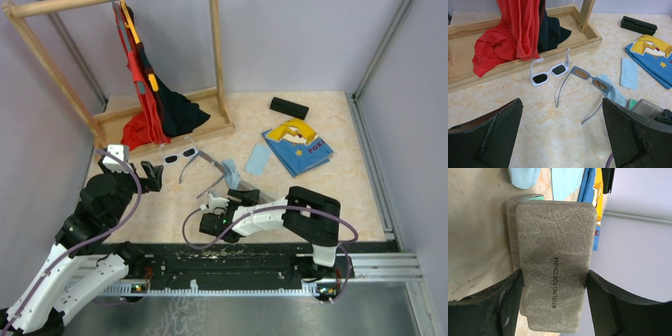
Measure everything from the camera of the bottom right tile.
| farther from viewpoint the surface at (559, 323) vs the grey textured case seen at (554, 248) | the surface at (559, 323) |
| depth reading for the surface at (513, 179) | 0.130 m |
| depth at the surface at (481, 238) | 0.128 m |
